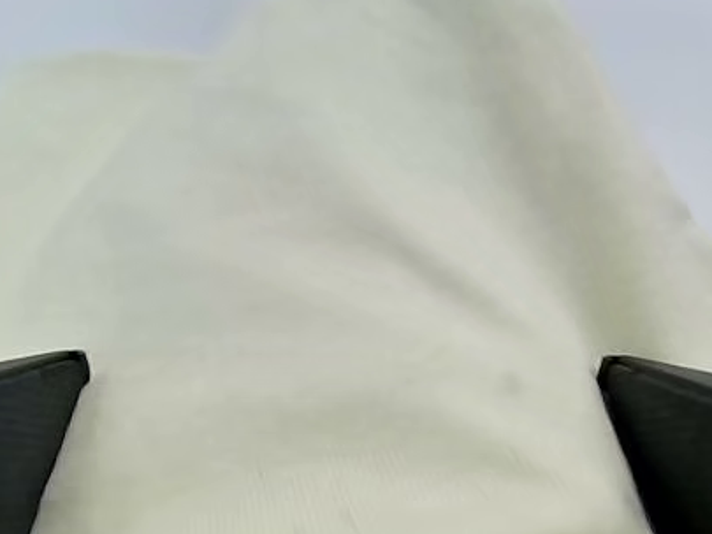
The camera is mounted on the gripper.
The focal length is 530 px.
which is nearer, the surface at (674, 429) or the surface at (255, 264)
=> surface at (674, 429)
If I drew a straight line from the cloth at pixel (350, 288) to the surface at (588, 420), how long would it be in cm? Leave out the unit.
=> 4.7
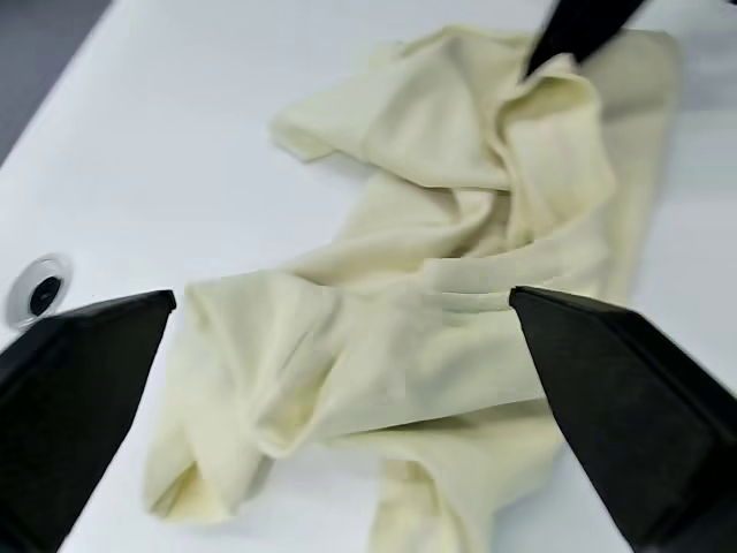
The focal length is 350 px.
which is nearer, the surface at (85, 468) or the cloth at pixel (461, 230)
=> surface at (85, 468)
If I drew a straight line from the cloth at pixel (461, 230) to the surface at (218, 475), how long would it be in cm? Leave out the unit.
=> 17.3
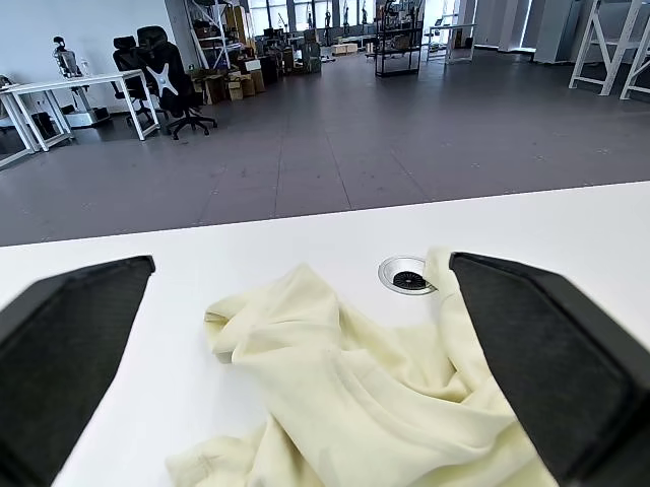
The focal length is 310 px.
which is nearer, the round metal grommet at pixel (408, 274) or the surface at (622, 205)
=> round metal grommet at pixel (408, 274)
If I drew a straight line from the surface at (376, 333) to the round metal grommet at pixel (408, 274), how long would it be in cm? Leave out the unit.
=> 9.5
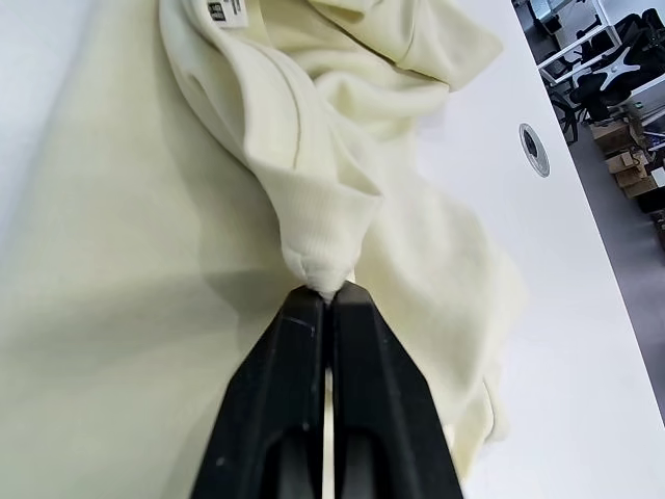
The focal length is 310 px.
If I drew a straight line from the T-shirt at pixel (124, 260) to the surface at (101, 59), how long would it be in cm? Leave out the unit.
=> 6.3
